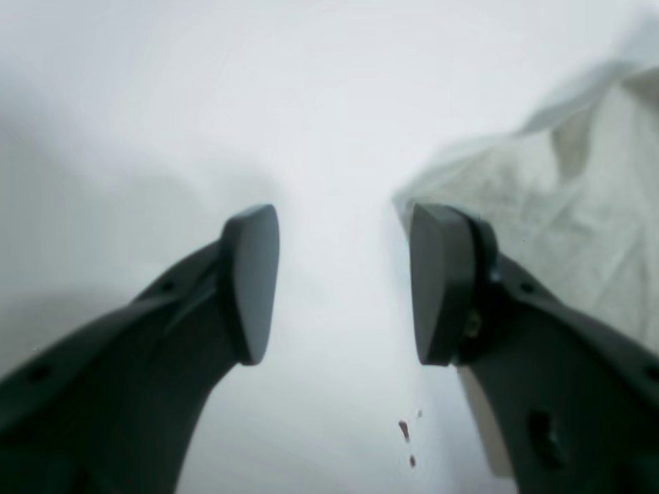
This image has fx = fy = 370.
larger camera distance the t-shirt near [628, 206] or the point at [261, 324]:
the t-shirt near [628, 206]
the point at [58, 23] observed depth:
8.8 in
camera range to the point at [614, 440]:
2.1 in
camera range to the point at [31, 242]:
8.3 in
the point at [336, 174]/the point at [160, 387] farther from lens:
the point at [336, 174]
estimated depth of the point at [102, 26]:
8.8 in
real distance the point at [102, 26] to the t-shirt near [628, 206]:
12.2 in
